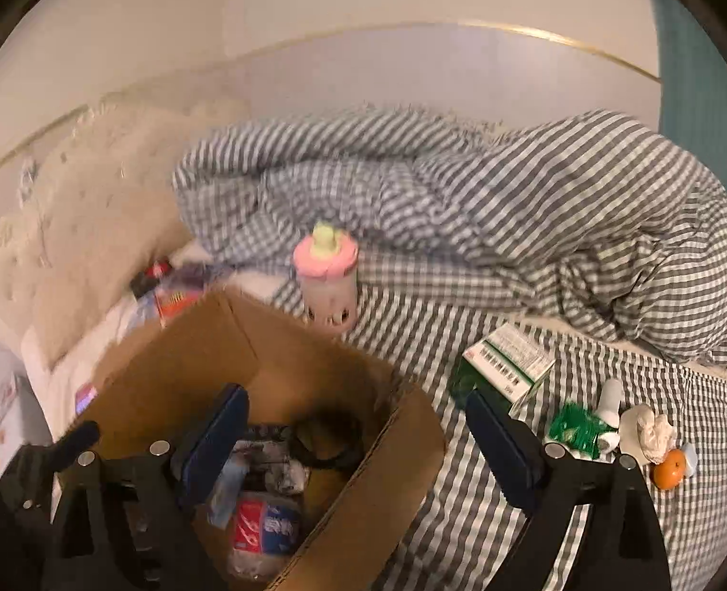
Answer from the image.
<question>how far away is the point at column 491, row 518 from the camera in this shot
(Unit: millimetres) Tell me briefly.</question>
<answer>About 214 millimeters from the camera.</answer>
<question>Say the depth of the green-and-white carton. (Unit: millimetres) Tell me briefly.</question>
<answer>Approximately 262 millimeters.</answer>
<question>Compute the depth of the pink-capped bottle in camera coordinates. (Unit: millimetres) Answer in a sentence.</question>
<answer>It's roughly 361 millimeters from the lens.</answer>
